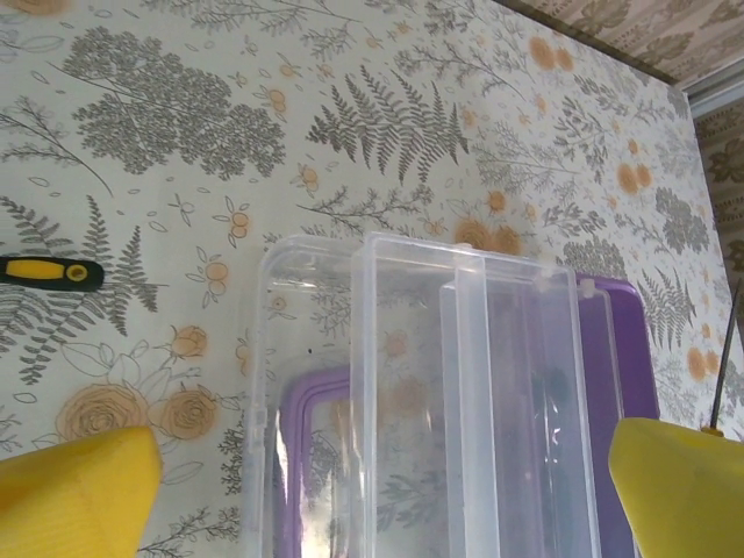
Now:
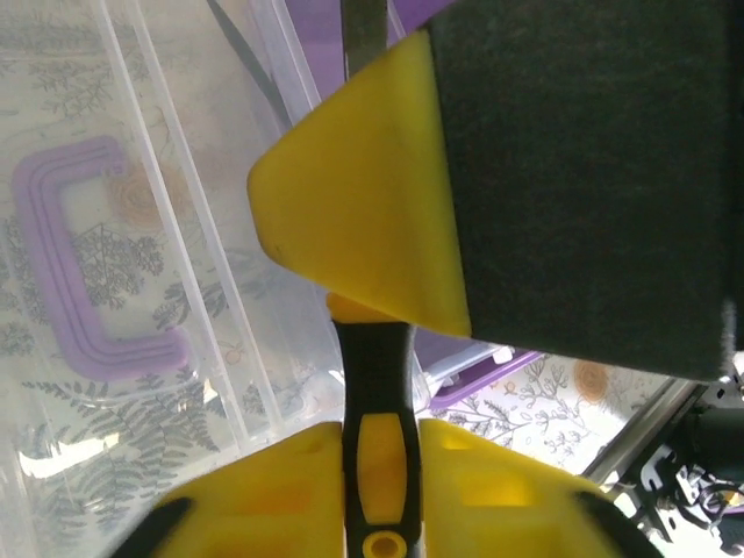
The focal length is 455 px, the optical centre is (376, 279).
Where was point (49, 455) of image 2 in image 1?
out of view
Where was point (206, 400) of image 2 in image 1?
out of view
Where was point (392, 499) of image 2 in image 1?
out of view
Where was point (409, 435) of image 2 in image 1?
moved
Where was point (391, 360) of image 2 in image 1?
moved
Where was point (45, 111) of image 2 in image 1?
[313, 321]
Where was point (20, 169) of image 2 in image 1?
[282, 368]
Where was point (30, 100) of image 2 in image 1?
[307, 310]
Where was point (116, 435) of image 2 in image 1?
out of view
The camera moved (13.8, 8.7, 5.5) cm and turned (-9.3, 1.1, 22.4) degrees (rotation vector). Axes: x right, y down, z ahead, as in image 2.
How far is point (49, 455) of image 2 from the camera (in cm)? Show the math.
In image 1: out of view, so can't triangulate
Depth by eye ≈ 21.0 cm
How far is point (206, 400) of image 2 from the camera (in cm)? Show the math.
In image 1: out of view, so can't triangulate
Depth by eye ≈ 24.6 cm
